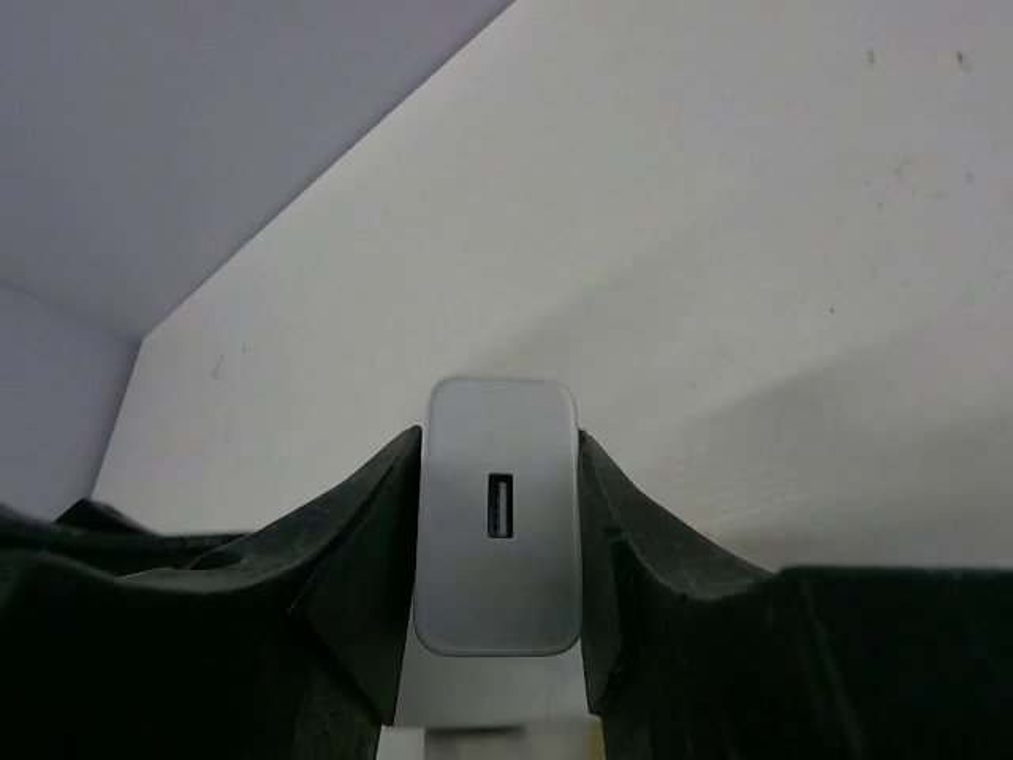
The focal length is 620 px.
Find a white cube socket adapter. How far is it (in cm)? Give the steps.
Location: (497, 566)
Opposite edges: (497, 654), (502, 378)
Apparent span = √((502 - 497)² + (654 - 378)²) = 276 px
Real span ≈ 5.3 cm
Distance from the camera = focal length × real span / apparent span = 620 × 5.3 / 276 = 11.9 cm
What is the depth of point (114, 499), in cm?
63.3
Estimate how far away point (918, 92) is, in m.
0.234
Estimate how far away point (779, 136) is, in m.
0.268
